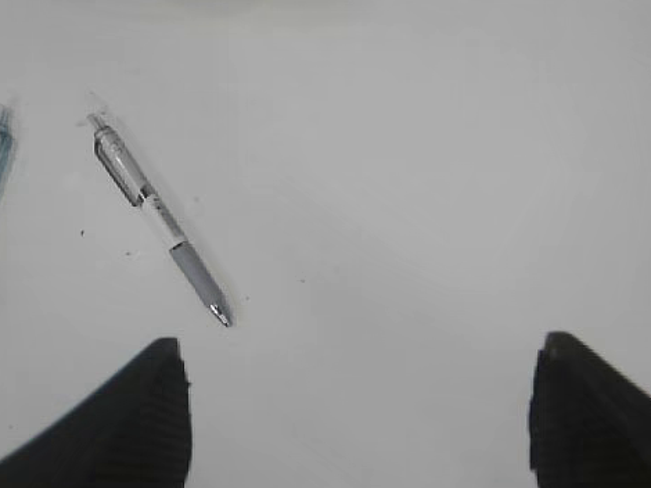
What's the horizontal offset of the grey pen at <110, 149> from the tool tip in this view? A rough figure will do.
Measured sideways from the fingers, the position of the grey pen at <110, 149> is 0.14 m left.
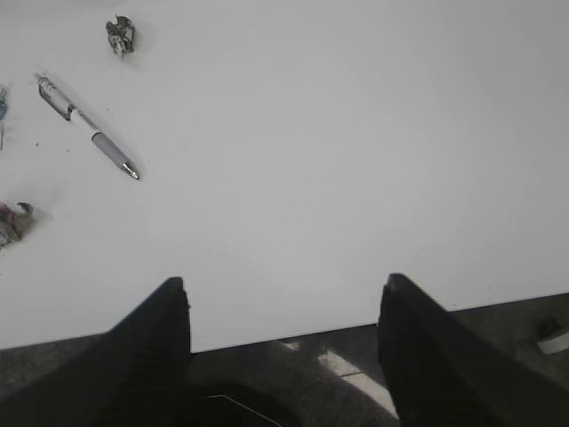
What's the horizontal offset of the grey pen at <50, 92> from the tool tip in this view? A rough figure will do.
Measured sideways from the fingers, the position of the grey pen at <50, 92> is 0.20 m left.
